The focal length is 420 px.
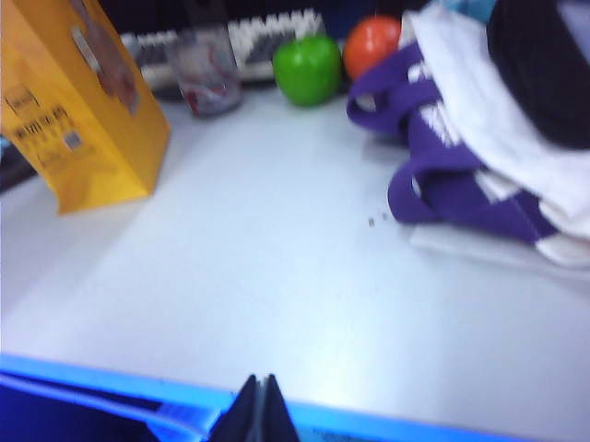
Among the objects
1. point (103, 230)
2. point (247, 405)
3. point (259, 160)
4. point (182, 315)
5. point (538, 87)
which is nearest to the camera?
point (247, 405)

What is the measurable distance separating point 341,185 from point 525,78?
0.165m

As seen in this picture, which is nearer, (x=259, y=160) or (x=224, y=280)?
(x=224, y=280)

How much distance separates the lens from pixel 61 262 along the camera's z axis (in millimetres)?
348

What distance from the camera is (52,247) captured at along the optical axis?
1.212ft

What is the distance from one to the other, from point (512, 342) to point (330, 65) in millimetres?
349

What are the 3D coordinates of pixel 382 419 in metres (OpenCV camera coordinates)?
(0.039, 0.096, 0.203)

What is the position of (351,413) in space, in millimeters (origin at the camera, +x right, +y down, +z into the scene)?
(25, 96, 208)

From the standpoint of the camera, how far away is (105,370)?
255 mm

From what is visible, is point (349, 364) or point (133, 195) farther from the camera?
point (133, 195)

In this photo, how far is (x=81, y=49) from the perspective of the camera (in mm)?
350

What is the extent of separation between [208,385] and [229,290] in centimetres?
6.9

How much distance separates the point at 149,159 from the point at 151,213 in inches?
2.82

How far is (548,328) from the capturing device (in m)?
0.225

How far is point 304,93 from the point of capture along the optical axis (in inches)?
18.84

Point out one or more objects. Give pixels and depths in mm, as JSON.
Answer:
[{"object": "yellow paper bag", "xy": [75, 101], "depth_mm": 339}]

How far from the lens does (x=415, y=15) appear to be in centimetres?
40.3

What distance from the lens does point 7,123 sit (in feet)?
1.122
